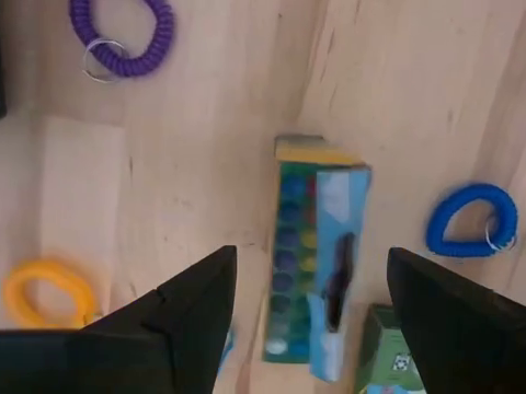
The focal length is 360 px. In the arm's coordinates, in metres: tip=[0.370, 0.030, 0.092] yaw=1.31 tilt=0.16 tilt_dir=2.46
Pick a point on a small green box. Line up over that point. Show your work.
Small green box: at (387, 370)
Going straight down, the gripper lands at: (320, 258)
Offset right in the image: about 0.055 m
Offset up in the image: about -0.102 m
Image right, in the arm's axes = (cos(yaw), sin(yaw)) = (cos(1.31), sin(1.31)) = (0.258, 0.966)
Image up, in the arm's axes = (-sin(yaw), cos(yaw)) = (-0.966, 0.258)
Move = offset right * image right + offset up * image up = 0.055 * (0.258, 0.966) + (-0.102) * (-0.966, 0.258) = (0.113, 0.027) m
Target = tip + move = (0.370, 0.030) + (0.113, 0.027) = (0.483, 0.057) m
Distance to move = sqrt(0.113^2 + 0.027^2) = 0.116 m
Lined up to begin with (within 0.02 m)? 0.116 >= 0.02, so no
